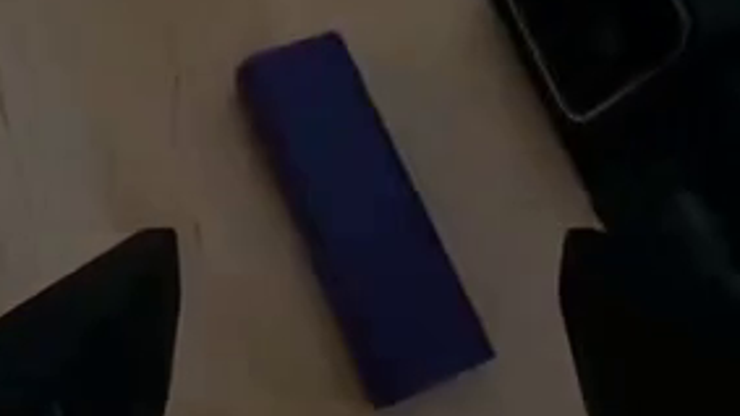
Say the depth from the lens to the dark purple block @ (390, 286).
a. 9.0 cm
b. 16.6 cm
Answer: b
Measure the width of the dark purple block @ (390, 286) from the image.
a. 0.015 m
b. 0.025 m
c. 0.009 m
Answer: b
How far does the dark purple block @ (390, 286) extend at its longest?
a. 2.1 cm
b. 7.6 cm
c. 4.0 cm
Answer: b
